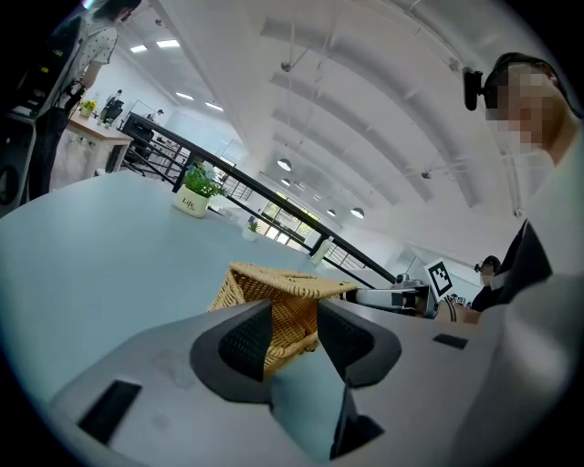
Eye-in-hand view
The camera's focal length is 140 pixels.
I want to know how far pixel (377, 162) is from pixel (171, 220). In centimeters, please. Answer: The distance from pixel (377, 162) to pixel (171, 220) is 469 cm.
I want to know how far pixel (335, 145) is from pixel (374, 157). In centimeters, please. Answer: The distance from pixel (335, 145) to pixel (374, 157) is 132 cm.
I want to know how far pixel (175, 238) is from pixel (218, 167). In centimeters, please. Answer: The distance from pixel (175, 238) to pixel (218, 167) is 100 cm.
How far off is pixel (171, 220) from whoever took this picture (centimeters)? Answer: Pixel (171, 220) lies at roughly 31 cm from the camera.
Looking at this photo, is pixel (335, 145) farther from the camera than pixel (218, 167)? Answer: Yes
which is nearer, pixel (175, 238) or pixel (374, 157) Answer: Between pixel (175, 238) and pixel (374, 157), the one closer to the camera is pixel (175, 238).
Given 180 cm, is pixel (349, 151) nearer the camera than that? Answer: No
